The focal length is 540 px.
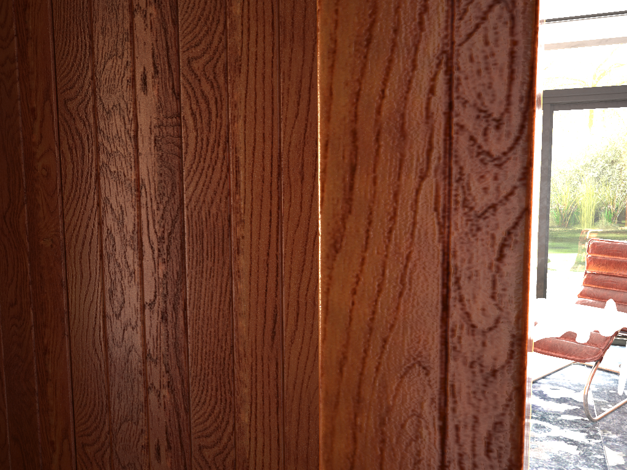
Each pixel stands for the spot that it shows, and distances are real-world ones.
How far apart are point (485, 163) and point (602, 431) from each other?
3.06 meters

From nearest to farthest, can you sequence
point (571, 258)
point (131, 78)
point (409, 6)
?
point (409, 6) < point (131, 78) < point (571, 258)

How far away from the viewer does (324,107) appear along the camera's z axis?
15.9 inches

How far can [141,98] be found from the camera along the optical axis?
3.92 ft

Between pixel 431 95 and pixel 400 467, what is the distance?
10.8 inches

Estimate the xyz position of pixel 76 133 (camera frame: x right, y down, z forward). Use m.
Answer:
(-0.56, -0.24, 1.28)

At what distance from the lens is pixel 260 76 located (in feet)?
3.53

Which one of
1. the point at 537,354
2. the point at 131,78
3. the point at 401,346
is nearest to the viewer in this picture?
the point at 401,346

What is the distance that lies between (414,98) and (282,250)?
0.74 m

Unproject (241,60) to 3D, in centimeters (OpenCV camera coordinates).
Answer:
(-14, -35, 109)

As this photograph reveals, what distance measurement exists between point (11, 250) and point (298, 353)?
0.83m

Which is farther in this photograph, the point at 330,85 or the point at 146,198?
the point at 146,198

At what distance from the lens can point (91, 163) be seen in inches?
49.9

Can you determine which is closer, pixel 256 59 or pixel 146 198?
pixel 256 59

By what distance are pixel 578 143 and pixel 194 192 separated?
13.2ft

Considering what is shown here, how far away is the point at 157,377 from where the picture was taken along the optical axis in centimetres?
125

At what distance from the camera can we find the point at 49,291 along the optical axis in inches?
53.6

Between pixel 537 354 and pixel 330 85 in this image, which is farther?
pixel 537 354

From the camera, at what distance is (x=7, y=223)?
140 cm

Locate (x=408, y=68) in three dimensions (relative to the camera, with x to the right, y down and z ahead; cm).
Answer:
(7, -12, 38)

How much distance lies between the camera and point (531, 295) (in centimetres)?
48

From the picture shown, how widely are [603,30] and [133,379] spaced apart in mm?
4346

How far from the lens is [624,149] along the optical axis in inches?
166
